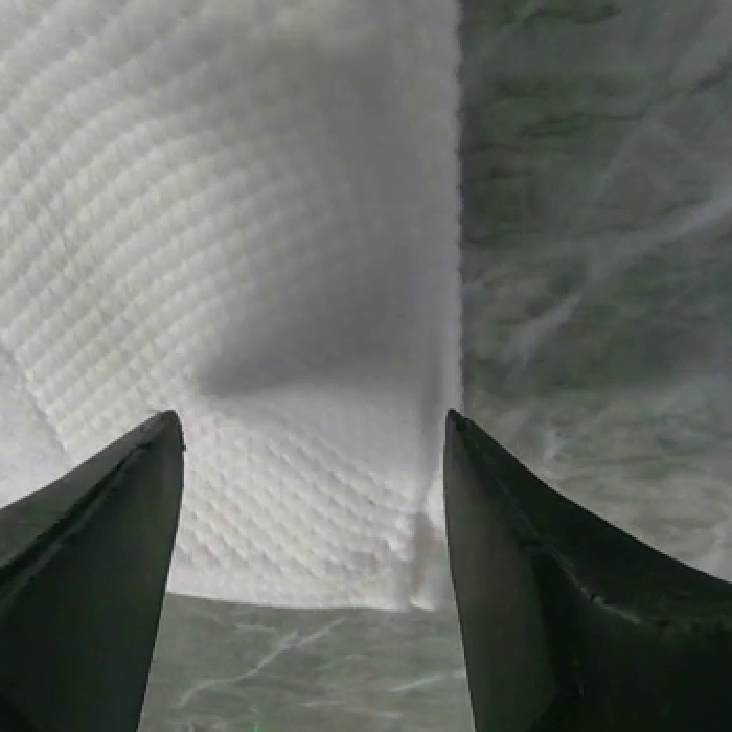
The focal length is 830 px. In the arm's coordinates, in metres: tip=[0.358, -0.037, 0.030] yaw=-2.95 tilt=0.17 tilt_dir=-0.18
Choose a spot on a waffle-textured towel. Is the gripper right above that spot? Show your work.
Waffle-textured towel: at (134, 191)
Going straight down, the gripper lands at: (321, 384)
Error right in the picture: about -0.028 m
Error up in the picture: about 0.042 m
Picture right, in the arm's axes = (cos(yaw), sin(yaw)) = (cos(-2.95), sin(-2.95)) = (-0.982, -0.190)
Picture up, in the arm's axes = (-sin(yaw), cos(yaw)) = (0.190, -0.982)
Move = error right * picture right + error up * picture up = -0.028 * (-0.982, -0.190) + 0.042 * (0.190, -0.982) = (0.035, -0.036) m
Target = tip + move = (0.358, -0.037) + (0.035, -0.036) = (0.393, -0.073) m
Length of the move = sqrt(0.035^2 + (-0.036)^2) = 0.050 m
Lined up (within 0.02 m)? 0.050 >= 0.02, so no
